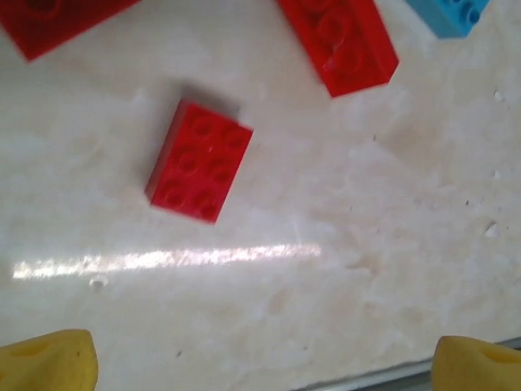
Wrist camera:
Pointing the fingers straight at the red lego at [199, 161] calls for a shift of 29mm to the left and 6mm up.
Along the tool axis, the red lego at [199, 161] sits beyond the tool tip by 103mm.
